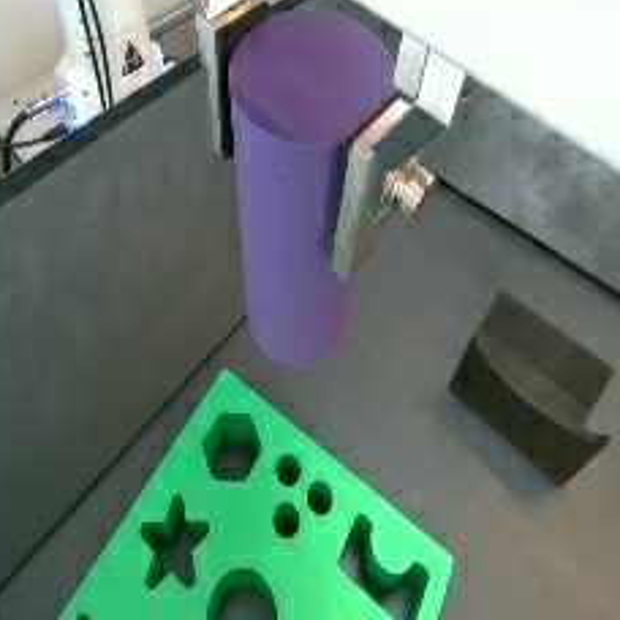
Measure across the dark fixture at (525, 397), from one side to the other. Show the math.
Actual span ≈ 11.1 cm
Edges: (497, 430), (572, 344)
Apparent span = √((572 − 497)² + (430 − 344)²) = 114 px
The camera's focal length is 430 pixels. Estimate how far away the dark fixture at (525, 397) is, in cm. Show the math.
Distance = focal length × actual span / apparent span = 430 × 11.1 / 114 = 41.9 cm
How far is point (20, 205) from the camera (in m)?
0.377
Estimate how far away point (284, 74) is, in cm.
13.2
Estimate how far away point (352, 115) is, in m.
0.123
